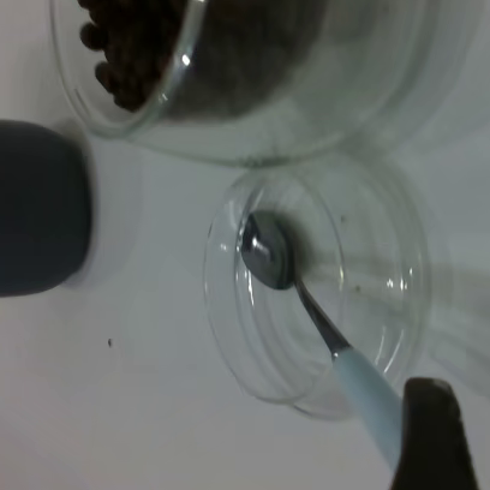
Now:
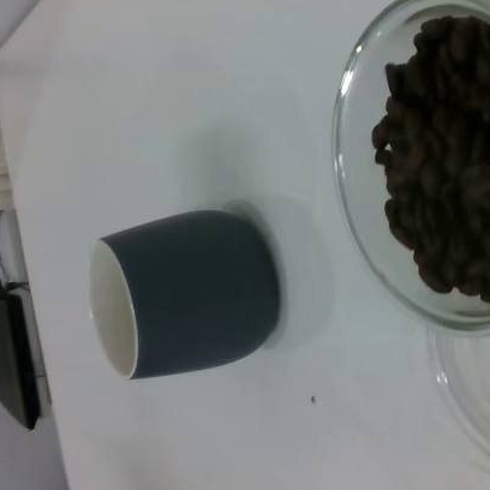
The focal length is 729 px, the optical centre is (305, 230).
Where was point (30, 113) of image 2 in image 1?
out of view
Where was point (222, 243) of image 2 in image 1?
[29, 152]
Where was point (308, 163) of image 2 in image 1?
hidden
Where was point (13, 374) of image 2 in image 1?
out of view
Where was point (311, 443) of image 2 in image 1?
[103, 394]
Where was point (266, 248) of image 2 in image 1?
[83, 171]
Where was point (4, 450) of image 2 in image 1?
out of view
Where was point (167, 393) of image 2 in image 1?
out of view
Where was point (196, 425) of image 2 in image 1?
out of view
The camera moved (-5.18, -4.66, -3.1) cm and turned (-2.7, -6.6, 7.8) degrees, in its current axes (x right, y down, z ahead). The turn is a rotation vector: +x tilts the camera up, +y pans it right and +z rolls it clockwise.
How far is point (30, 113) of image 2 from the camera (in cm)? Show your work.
Match in image 1: out of view, so can't triangulate
Depth by eye ≈ 79.8 cm
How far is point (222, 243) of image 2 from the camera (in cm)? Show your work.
Match in image 1: (29, 152)
Lens distortion: small
Without the rotation = (29, 152) rotated by (2.7, 6.6, -7.8) degrees = (110, 152)
Parallax in x = 110 - 222 = -112 px
Pixels from centre = 110 - 305 = -195 px
Depth = (focal length × move right - pixels from centre × move ahead) / parallax = (729 × (-5.18) - (-195) × (-3.1)) / (-112) = (-3776.22 - 604.5) / (-112) = -4380.72 / (-112) = 39.1 cm
